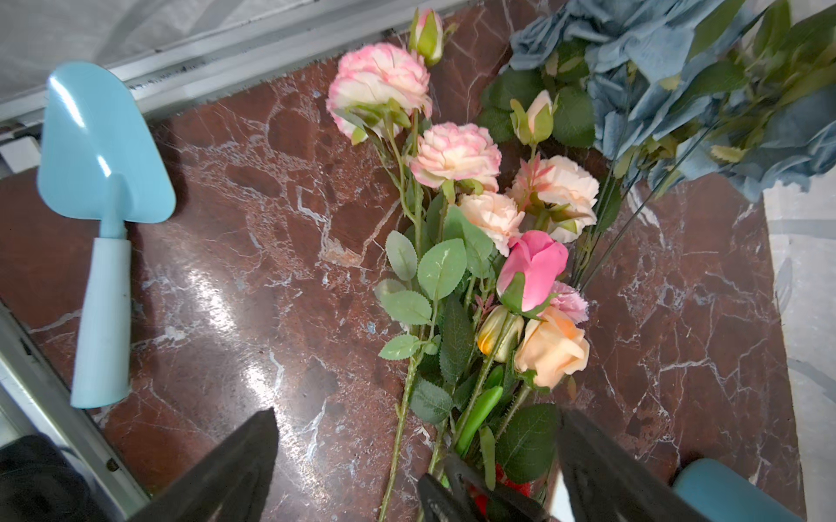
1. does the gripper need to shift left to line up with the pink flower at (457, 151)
no
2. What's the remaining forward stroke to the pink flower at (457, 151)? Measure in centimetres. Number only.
14.8
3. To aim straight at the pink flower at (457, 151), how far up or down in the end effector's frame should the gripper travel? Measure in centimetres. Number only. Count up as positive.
+6.0
